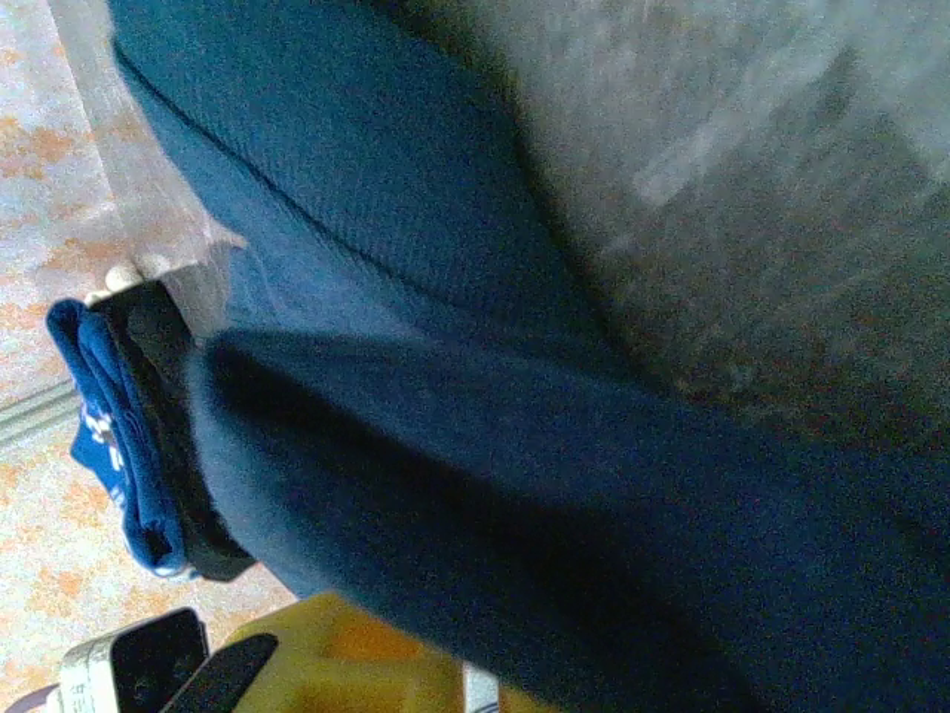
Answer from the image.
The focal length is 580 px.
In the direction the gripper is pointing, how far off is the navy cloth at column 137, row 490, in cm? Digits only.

23.3

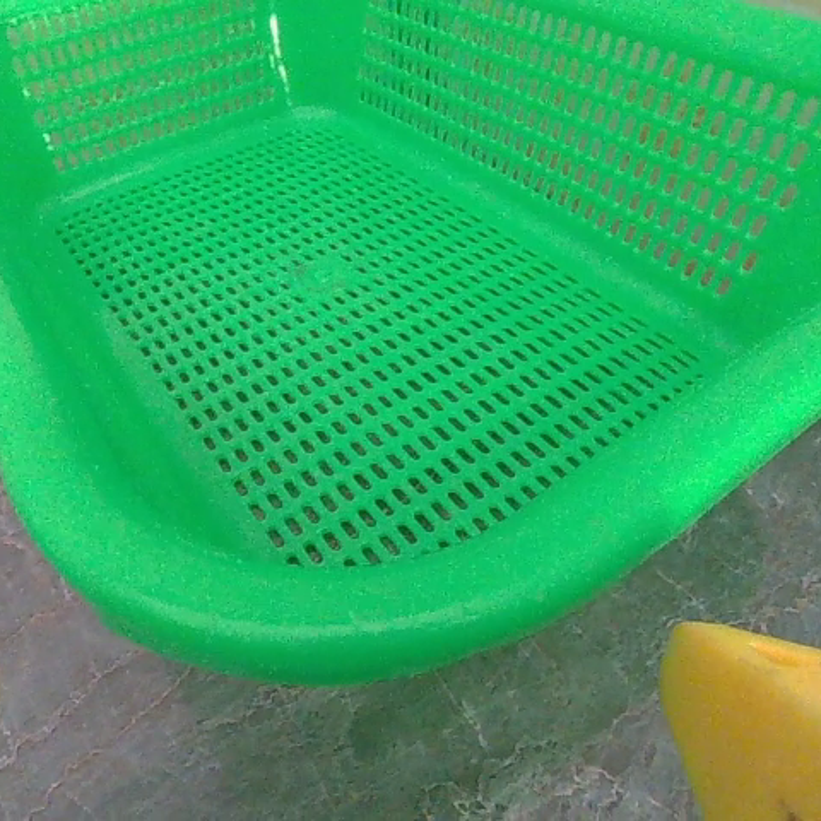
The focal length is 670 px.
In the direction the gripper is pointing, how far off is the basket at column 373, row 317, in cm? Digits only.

18.9

